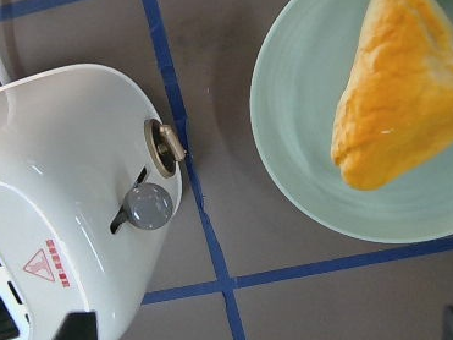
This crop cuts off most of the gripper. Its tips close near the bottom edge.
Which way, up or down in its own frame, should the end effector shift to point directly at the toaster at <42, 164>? It's up in the gripper's frame.
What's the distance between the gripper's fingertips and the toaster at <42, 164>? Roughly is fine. 137 mm in a straight line.
